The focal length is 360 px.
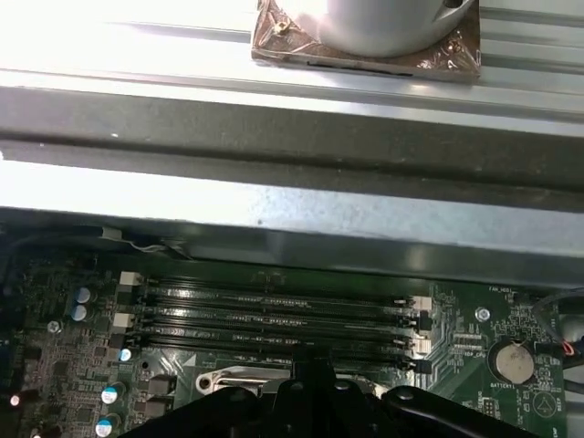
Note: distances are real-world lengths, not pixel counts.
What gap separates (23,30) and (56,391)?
23.8 cm

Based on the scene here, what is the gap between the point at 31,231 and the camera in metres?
0.149

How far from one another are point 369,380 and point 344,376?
13mm

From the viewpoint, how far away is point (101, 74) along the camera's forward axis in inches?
9.56

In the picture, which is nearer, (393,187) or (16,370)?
(393,187)

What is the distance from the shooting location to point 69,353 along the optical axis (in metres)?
0.186

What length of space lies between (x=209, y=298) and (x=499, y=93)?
0.237 m

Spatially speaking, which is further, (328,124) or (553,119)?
(553,119)

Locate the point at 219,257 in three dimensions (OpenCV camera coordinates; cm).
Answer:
(-3.8, 1.9, 19.4)

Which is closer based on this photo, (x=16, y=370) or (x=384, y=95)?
(x=16, y=370)

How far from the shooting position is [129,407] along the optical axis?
18.1 centimetres

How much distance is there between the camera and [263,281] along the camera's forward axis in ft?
0.643

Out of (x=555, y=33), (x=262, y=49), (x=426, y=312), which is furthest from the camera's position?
(x=555, y=33)

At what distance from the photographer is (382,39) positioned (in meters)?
0.229

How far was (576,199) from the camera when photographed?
2.12 inches

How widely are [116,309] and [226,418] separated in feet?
0.345

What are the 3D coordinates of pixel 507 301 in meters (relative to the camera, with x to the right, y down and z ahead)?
(0.121, 0.044, 0.199)

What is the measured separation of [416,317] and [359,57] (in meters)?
0.172

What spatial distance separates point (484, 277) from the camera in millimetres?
184

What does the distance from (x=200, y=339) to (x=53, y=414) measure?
80mm

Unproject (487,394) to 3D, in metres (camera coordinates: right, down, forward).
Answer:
(0.104, 0.090, 0.189)

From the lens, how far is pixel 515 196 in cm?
5.3

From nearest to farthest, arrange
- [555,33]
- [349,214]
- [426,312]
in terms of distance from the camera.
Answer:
[349,214]
[426,312]
[555,33]
